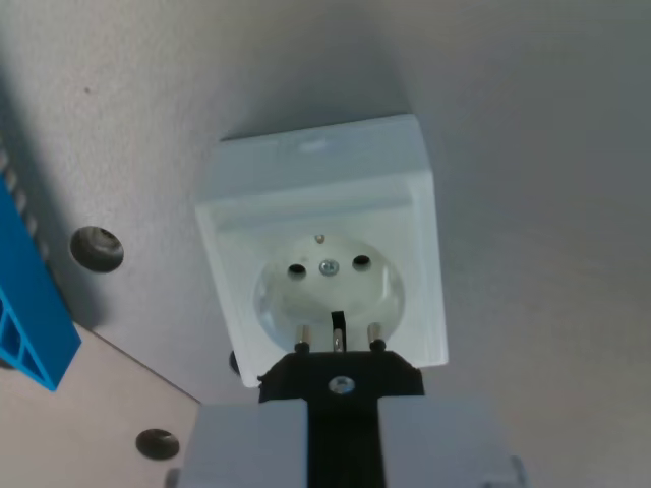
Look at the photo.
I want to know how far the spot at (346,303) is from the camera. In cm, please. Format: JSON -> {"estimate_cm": 19}
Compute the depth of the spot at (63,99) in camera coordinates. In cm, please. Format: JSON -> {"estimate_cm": 19}
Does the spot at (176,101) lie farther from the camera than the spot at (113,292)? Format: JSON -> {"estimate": false}
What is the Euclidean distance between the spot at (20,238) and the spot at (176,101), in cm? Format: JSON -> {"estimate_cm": 7}
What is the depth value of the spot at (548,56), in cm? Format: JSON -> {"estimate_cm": 18}
